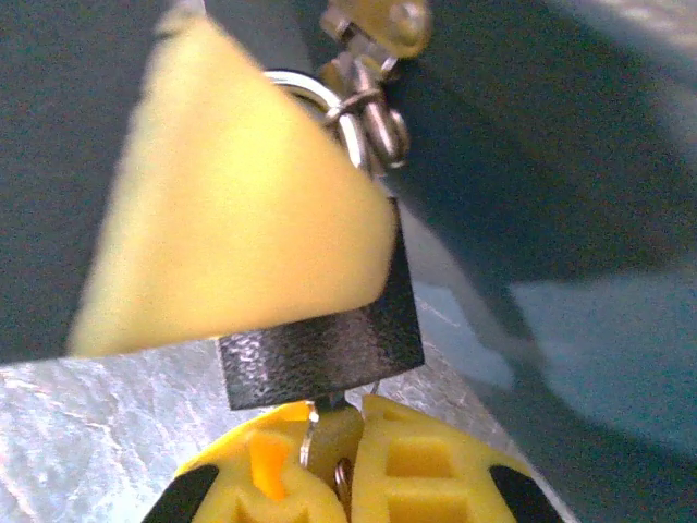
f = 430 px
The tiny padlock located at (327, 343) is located 4 cm from the end effector's fingertips.
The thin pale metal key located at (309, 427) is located 2 cm from the end effector's fingertips.
